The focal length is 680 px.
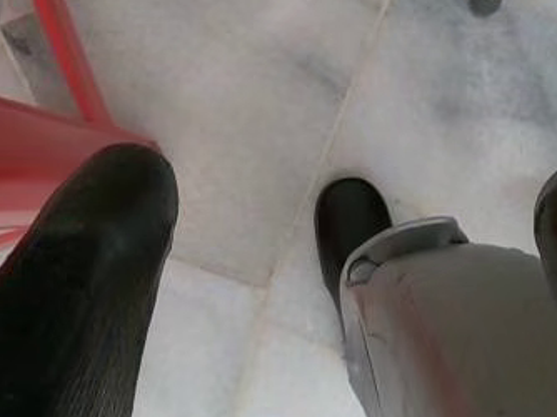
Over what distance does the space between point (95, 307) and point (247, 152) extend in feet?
1.860

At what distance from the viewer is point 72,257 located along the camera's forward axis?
7.2cm

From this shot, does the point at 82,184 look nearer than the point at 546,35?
Yes

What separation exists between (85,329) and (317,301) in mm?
578

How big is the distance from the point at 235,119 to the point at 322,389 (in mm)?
264

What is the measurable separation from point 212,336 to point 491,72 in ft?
1.179

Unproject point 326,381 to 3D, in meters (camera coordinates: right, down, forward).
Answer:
(0.044, 0.161, 0.640)

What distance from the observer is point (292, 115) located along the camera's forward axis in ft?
2.067

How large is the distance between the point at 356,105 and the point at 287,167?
3.39 inches

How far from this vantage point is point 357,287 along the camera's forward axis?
0.347 m

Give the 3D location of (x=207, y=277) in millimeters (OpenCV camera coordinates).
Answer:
(-66, 65, 639)

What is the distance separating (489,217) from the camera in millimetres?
635

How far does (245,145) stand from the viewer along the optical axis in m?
0.632

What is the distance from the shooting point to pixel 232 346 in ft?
2.103

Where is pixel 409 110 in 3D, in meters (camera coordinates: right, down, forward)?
(0.122, -0.091, 0.628)

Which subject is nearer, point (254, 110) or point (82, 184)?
point (82, 184)

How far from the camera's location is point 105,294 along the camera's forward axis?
0.238ft

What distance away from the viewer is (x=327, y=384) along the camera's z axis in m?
0.640

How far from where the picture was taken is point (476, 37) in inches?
24.47

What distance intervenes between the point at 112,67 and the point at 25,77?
0.082 metres
